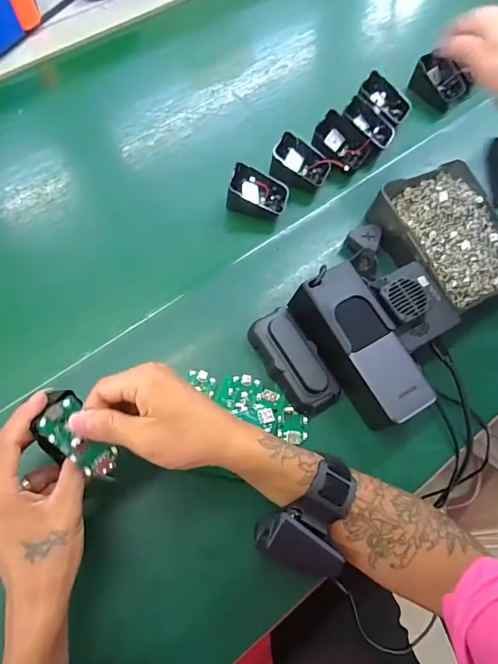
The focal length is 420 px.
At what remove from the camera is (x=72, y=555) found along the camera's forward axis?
0.900 feet

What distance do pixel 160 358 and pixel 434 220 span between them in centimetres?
33.9

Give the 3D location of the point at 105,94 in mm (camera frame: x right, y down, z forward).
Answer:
(-232, -369, 691)

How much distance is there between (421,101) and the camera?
0.628m

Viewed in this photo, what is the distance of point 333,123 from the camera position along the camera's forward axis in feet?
1.793

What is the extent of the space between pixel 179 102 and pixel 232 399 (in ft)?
1.355

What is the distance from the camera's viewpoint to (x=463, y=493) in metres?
0.758

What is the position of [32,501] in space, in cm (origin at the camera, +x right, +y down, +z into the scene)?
(-15.2, 12.0, 27.4)

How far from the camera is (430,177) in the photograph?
0.512 metres

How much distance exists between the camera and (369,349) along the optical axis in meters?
0.400

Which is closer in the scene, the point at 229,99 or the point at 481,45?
the point at 481,45

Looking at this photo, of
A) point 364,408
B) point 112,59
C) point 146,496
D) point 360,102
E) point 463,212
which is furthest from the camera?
point 112,59

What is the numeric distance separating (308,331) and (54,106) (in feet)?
1.694

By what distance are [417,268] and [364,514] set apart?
10.42 inches

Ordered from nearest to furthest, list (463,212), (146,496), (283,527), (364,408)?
(283,527) < (146,496) < (364,408) < (463,212)

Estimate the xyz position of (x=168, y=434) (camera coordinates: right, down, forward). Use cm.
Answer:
(-5.7, 7.4, 28.4)

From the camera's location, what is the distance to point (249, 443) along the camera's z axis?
304mm

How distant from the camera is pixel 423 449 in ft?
1.389

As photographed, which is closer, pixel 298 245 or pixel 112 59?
pixel 298 245

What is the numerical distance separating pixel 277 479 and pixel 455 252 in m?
0.324

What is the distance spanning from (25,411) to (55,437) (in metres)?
0.028

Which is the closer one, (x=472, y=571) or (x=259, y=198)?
(x=472, y=571)

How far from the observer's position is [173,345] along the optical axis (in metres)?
0.431
